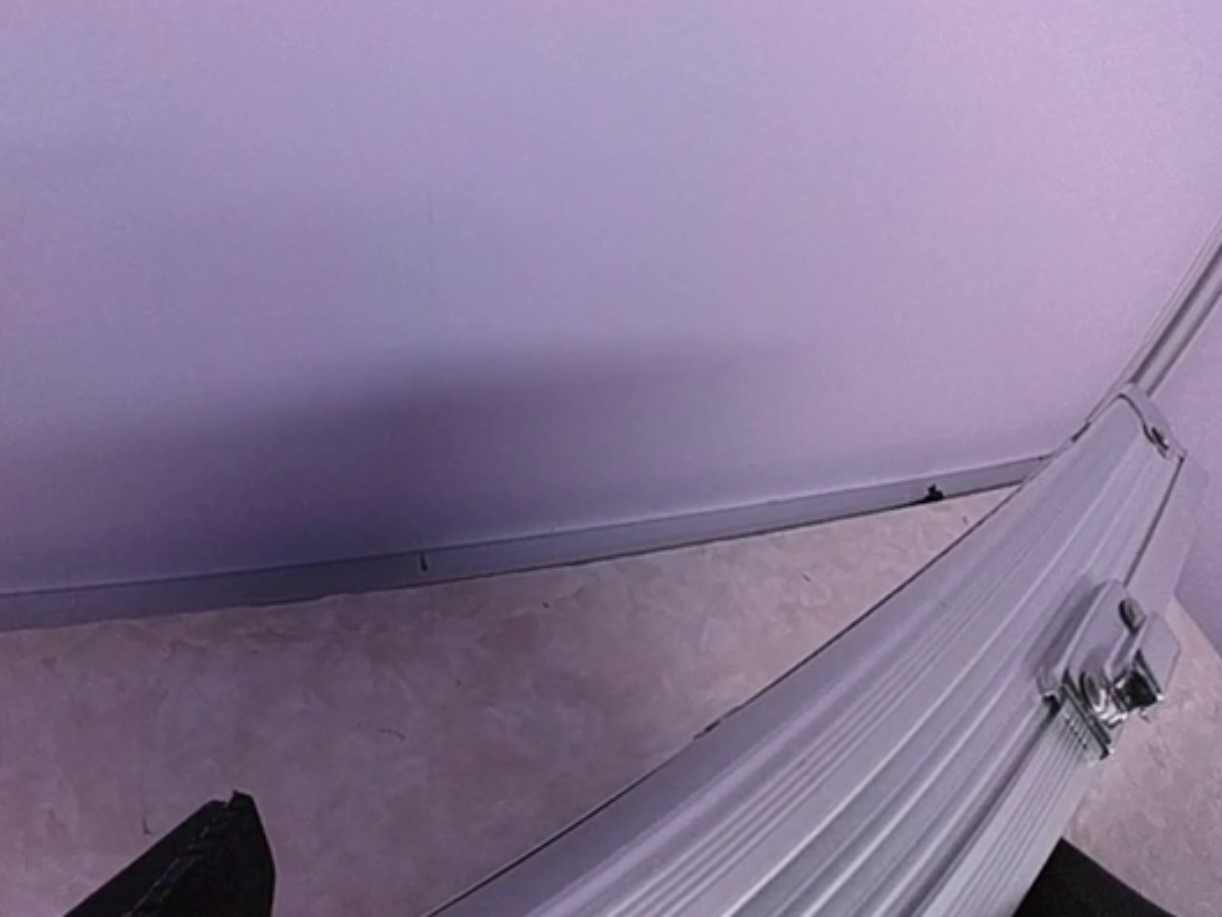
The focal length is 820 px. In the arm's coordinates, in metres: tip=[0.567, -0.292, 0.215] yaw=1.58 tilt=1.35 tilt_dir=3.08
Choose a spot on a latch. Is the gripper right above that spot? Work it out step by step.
Latch: at (1112, 666)
Spot straight below the gripper: (599, 850)
Gap right in the picture ≈ 0.053 m
Gap up in the picture ≈ 0.007 m
Picture right, in the arm's axes = (cos(yaw), sin(yaw)) = (cos(1.58), sin(1.58)) = (-0.009, 1.000)
Picture up, in the arm's axes = (-sin(yaw), cos(yaw)) = (-1.000, -0.009)
Move = gap right · picture right + gap up · picture up = 0.053 · (-0.009, 1.000) + 0.007 · (-1.000, -0.009) = (-0.007, 0.053) m
Goal = tip + move = (0.567, -0.292) + (-0.007, 0.053) = (0.560, -0.239) m
Length of the move = √((-0.007)² + 0.053²) = 0.053 m
Lined up (within 0.02 m)? 0.053 ≥ 0.02, so no
